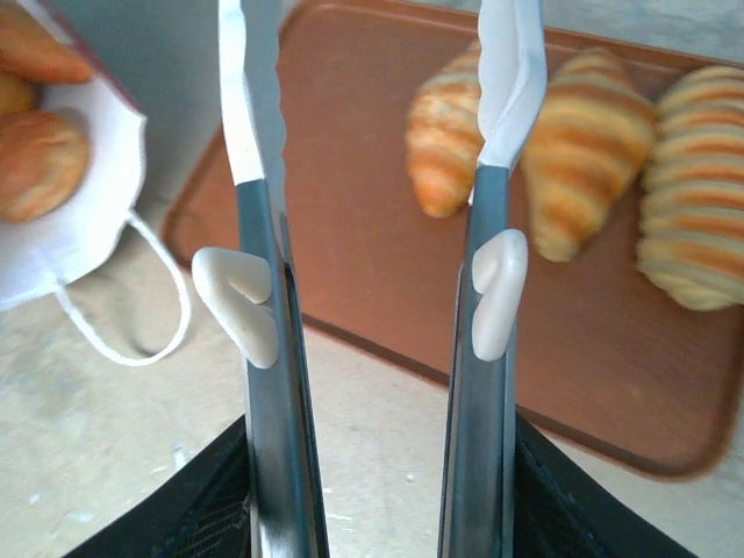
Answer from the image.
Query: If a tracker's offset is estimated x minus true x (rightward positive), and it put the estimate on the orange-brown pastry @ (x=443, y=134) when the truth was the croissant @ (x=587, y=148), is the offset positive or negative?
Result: Negative.
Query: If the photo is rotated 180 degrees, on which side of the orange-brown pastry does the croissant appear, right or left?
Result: Left.
